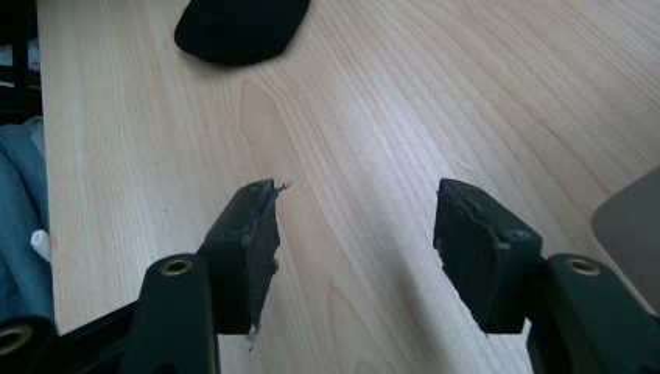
> Depth reading at the surface at 382,332?
13.9 cm
> is the camera less than 9.4 cm away from the surface at 652,136
No
> Work out how far the rolled sock @ 240,27 is from the camera's viewpoint.
20.3 cm
> Find the real distance, not the image one, between the rolled sock @ 240,27 and the surface at 361,155.
11.1 cm
> Find the depth of the surface at 514,69.
17.8 cm
> Depth reading at the surface at 369,75?
18.9 cm
